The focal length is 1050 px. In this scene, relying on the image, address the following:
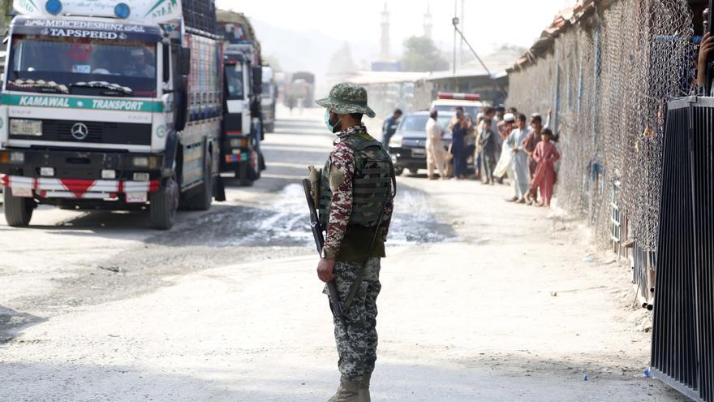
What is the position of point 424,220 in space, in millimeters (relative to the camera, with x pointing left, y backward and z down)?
(-1054, -16391, 303)

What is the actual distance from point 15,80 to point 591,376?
30.5 ft

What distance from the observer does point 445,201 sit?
19375 millimetres

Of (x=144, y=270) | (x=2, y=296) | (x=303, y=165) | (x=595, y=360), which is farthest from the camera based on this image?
(x=303, y=165)

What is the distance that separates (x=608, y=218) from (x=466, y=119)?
13785 mm

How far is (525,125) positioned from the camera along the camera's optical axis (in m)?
19.0

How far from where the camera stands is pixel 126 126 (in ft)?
44.2

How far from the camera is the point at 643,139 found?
8.05 m

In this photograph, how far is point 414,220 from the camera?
16.4 meters

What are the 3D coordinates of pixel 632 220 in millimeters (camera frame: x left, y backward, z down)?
(-2254, -8617, 159)

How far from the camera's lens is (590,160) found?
13188 mm

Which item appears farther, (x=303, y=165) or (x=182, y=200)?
(x=303, y=165)

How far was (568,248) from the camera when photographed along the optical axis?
12.9 meters

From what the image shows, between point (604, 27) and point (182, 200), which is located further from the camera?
point (182, 200)

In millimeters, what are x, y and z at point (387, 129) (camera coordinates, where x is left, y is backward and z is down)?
(-835, -28906, -1960)

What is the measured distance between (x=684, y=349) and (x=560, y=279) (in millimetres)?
4747

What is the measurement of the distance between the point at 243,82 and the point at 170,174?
7350 millimetres

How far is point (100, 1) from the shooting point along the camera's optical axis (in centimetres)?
1388

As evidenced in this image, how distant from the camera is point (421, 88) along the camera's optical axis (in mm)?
49969

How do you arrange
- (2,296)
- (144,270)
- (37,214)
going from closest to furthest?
(2,296), (144,270), (37,214)

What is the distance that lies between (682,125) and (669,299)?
101cm

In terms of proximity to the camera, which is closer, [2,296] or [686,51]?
[686,51]

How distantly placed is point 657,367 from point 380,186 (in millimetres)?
2086
